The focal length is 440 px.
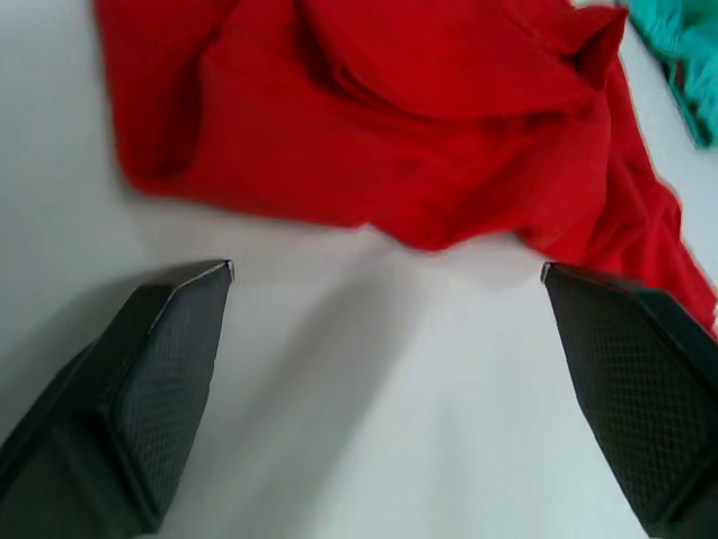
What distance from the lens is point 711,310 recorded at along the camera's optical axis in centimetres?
28.0

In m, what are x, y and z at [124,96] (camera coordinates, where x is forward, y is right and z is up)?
(0.092, -0.050, 0.037)

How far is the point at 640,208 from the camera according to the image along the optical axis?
21.4 cm

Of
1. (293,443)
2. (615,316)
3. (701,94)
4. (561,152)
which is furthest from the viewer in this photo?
(701,94)

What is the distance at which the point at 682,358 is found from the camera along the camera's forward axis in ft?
0.195

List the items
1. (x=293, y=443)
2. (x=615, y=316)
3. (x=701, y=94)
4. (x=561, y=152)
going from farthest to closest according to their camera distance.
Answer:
(x=701, y=94) → (x=561, y=152) → (x=293, y=443) → (x=615, y=316)

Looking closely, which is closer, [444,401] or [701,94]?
[444,401]

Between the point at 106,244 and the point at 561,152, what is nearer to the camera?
the point at 106,244

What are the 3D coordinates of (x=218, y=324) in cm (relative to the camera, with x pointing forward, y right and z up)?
(8.2, -2.6, -1.0)

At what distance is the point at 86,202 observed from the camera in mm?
85

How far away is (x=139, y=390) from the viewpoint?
61mm

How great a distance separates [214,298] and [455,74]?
0.127 m

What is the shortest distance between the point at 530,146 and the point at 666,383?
0.139m

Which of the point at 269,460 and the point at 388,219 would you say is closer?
the point at 269,460

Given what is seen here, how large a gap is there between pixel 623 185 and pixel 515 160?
82mm

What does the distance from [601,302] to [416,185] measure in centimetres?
7.7

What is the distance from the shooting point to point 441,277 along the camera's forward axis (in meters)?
0.151

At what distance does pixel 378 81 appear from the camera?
0.131 meters

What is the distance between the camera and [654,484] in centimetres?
6.5

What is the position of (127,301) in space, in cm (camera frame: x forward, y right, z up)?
(6.8, -3.6, -0.5)

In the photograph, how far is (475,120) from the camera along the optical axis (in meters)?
0.167

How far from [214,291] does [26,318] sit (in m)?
0.033
